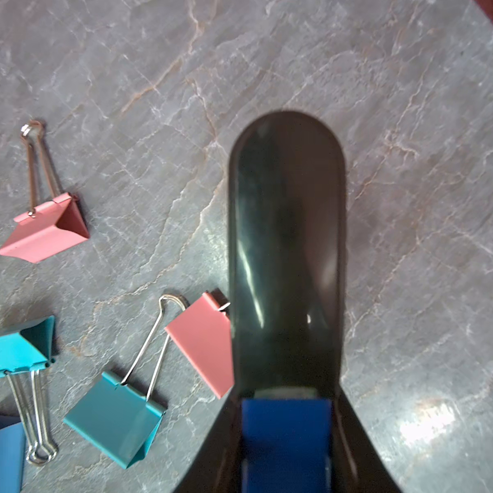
The straight-line distance between the gripper tips and the pink clip seen at (199,331) is 9cm.
The forward offset of the teal binder clip seen at (123,435) from the gripper's fingertips along the gripper's pointing direction is 4cm.
For alignment with the teal binder clip seen at (123,435), the direction of travel is left.
